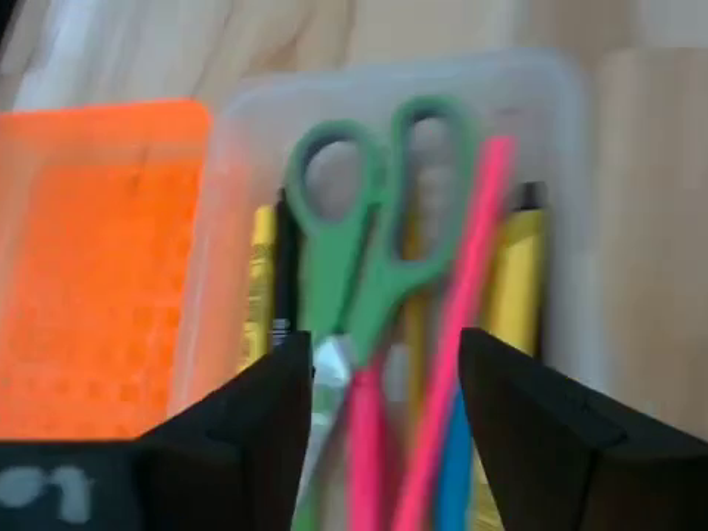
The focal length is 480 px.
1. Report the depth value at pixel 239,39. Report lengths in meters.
0.247 m
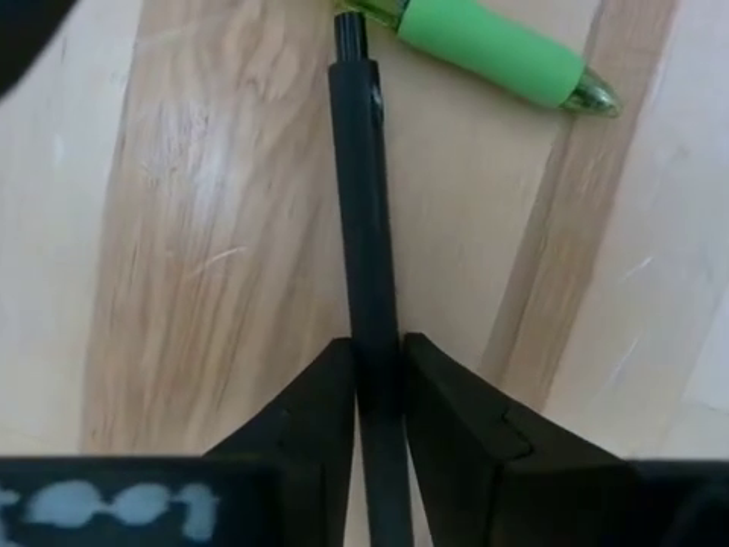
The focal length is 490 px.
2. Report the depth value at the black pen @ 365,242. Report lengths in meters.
0.086 m
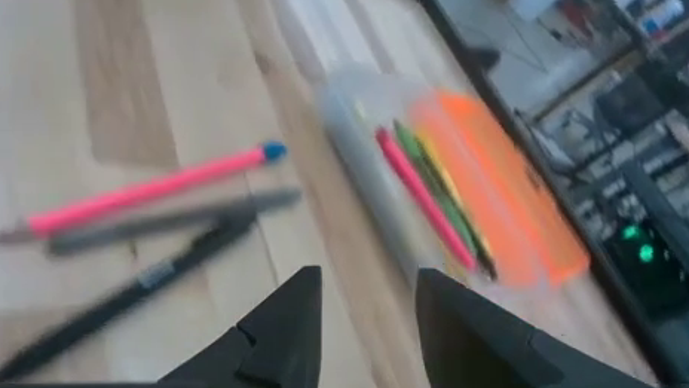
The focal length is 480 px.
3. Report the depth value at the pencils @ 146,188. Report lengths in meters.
0.238 m
